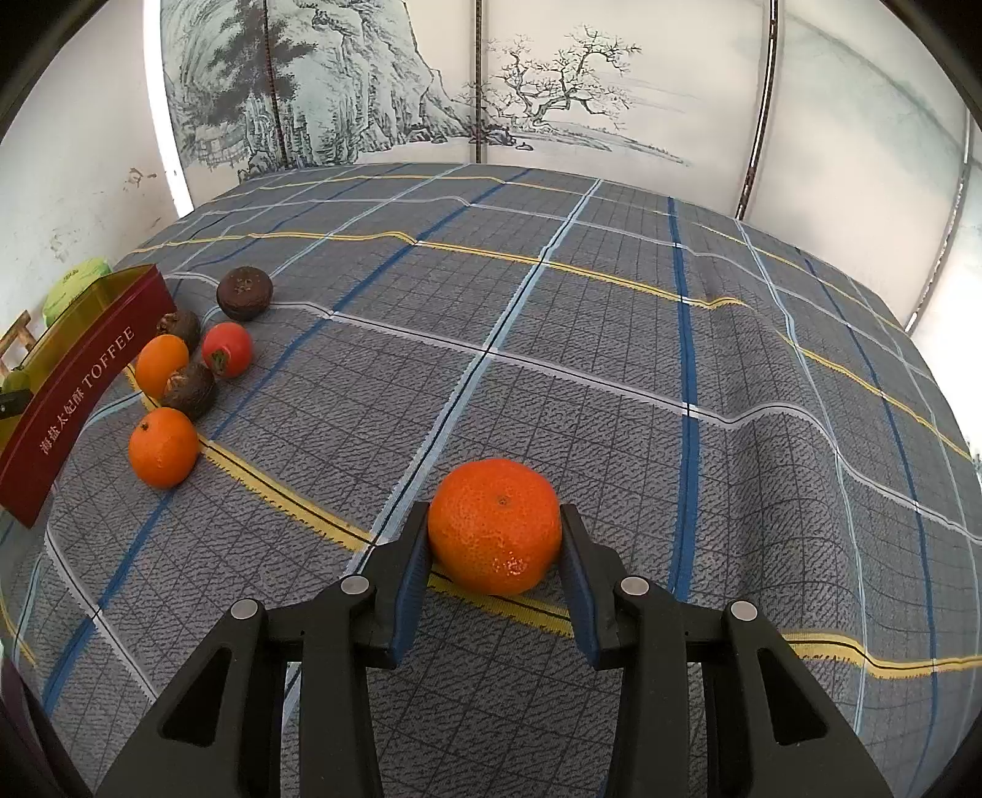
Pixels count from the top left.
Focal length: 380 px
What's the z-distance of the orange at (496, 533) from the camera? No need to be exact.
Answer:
4 inches
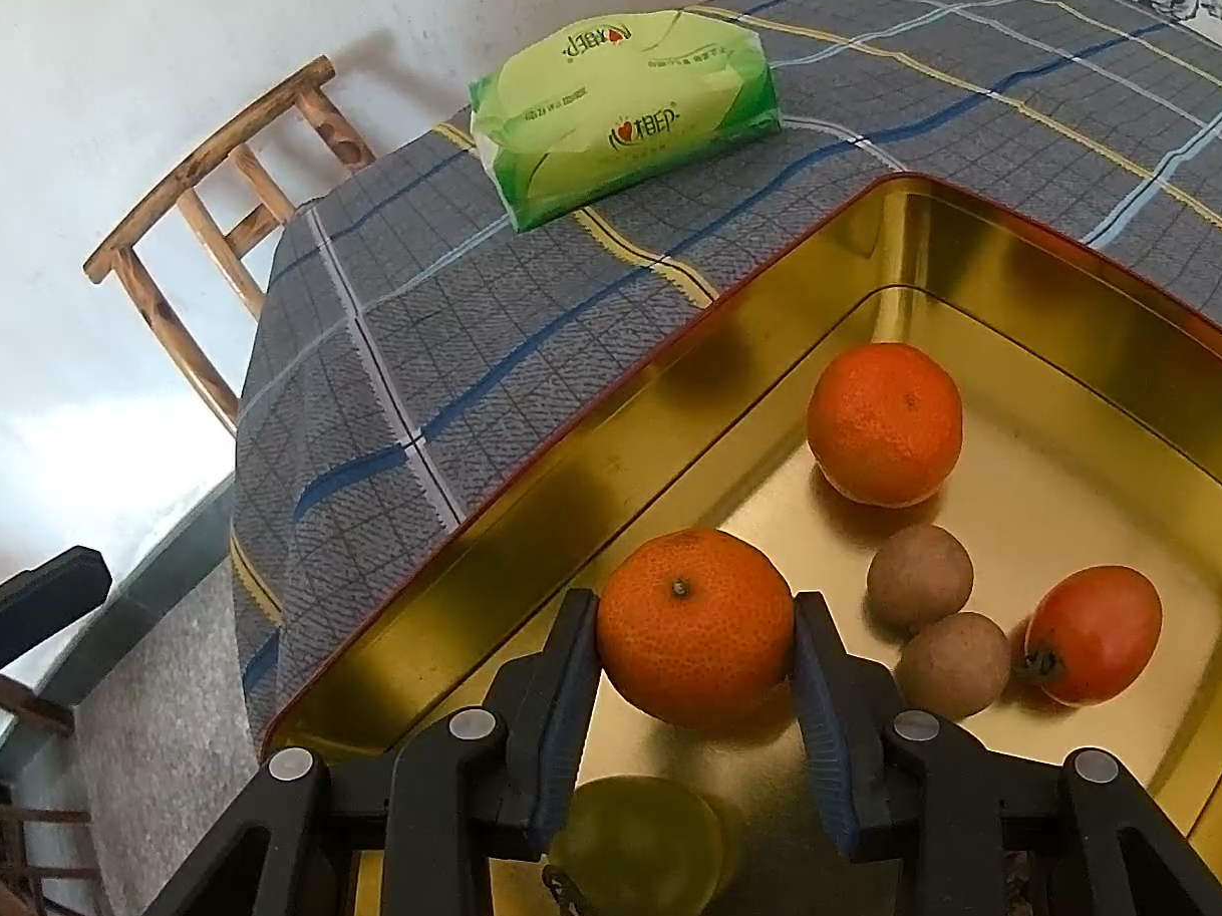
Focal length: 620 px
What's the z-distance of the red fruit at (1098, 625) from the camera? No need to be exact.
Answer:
4 inches
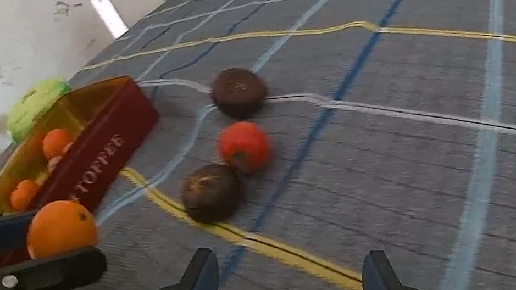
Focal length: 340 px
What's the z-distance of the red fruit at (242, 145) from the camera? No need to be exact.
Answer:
8 inches
